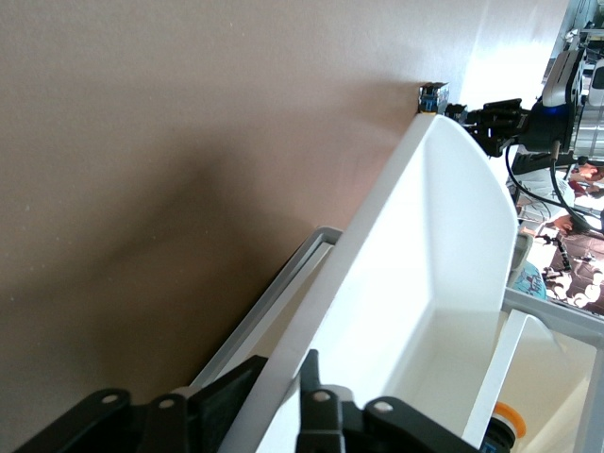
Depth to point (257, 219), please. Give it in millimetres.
336
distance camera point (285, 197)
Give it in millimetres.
359
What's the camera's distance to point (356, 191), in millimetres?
467
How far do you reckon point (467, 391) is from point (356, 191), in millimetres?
257
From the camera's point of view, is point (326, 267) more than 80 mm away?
yes
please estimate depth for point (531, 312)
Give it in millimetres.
313
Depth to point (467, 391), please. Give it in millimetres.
300
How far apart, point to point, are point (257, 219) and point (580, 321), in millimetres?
286
